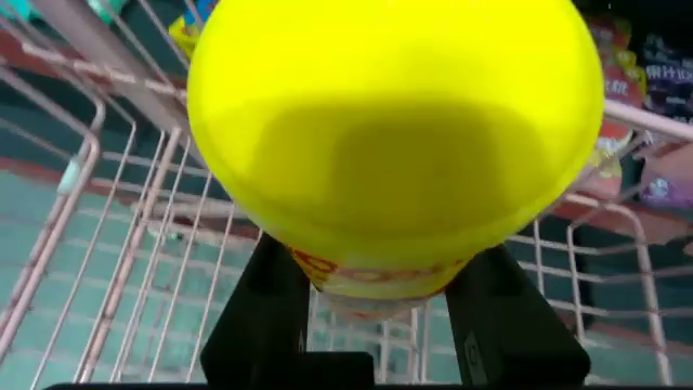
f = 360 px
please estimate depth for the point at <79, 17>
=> around 20.7 cm
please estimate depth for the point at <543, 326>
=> around 7.0 cm
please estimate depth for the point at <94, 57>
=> around 23.4 cm
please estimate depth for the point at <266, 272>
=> around 8.5 cm
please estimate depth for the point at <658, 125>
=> around 14.4 cm
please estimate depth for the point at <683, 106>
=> around 42.1 cm
